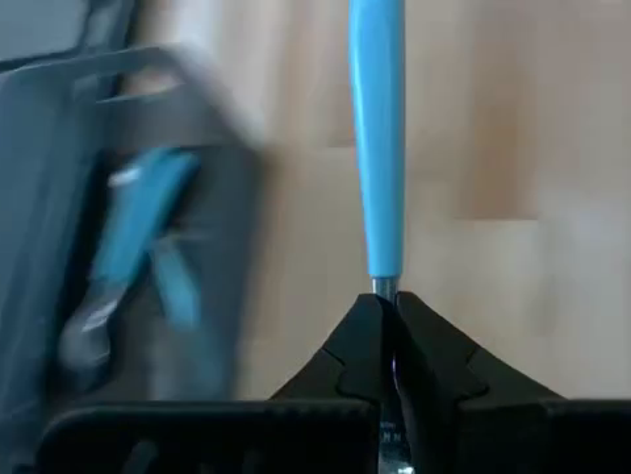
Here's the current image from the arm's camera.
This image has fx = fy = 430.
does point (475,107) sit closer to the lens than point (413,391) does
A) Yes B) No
B)

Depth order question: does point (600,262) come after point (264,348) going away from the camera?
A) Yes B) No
B)

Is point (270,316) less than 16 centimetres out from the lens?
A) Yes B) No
B)

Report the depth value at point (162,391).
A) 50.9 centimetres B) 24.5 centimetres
B)

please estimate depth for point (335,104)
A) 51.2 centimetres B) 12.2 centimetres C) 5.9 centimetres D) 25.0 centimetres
D)

